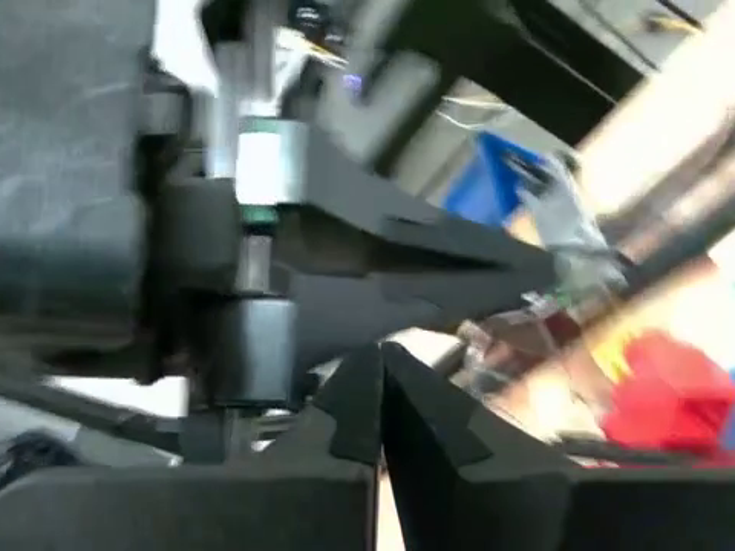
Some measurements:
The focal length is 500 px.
From pixel <228, 530>, how far is pixel <588, 285>? (in millimetres) A rough figure will do. Reply in plain English.
Going straight from pixel <228, 530> to pixel <588, 285> covers 404 millimetres.
Which lies at a shorter distance from the camera: pixel <660, 130> or pixel <181, 256>? Reply in plain English.
Looking at pixel <660, 130> and pixel <181, 256>, the camera sits closer to pixel <181, 256>.
Depth reading at pixel <588, 285>? (in millimetres) A rough figure will do. Reply in plain English.
The distance between the camera and pixel <588, 285> comes out to 396 millimetres.
Say the depth of pixel <282, 340>. (in millimetres) A rough figure will do. Reply in plain English.
Pixel <282, 340> is at a depth of 119 millimetres.
How far are pixel <660, 130> and pixel <282, 340> from each other? (in millimetres) A rough figure will do. Reply in plain English.
Pixel <660, 130> and pixel <282, 340> are 422 millimetres apart.
